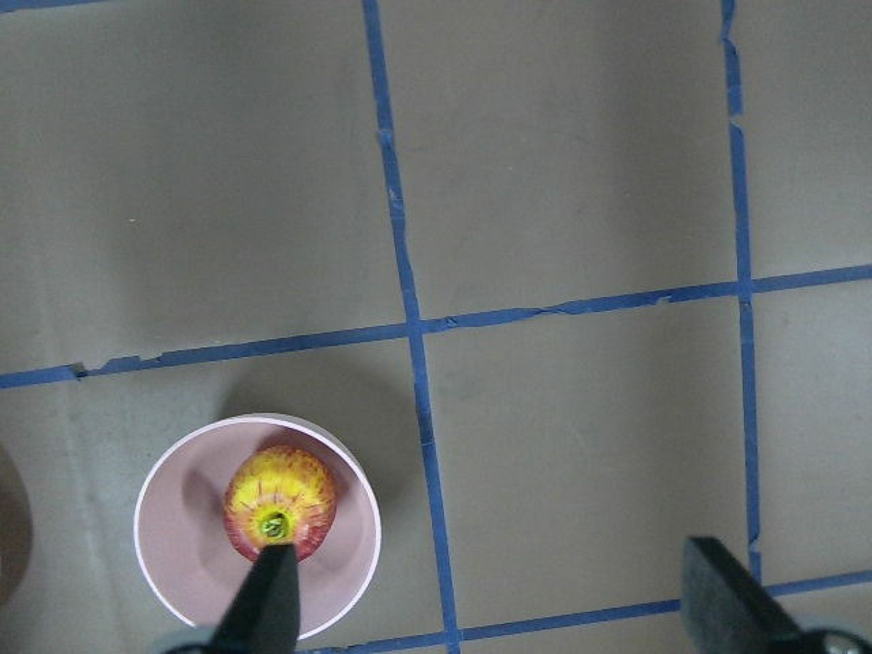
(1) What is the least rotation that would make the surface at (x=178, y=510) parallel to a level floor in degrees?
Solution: 60
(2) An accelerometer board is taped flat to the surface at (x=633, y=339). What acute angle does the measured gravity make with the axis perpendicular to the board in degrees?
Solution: 0
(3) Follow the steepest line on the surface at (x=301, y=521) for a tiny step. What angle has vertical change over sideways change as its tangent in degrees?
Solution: 13
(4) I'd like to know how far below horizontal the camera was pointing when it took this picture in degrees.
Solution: 80
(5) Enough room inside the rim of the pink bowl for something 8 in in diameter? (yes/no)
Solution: No
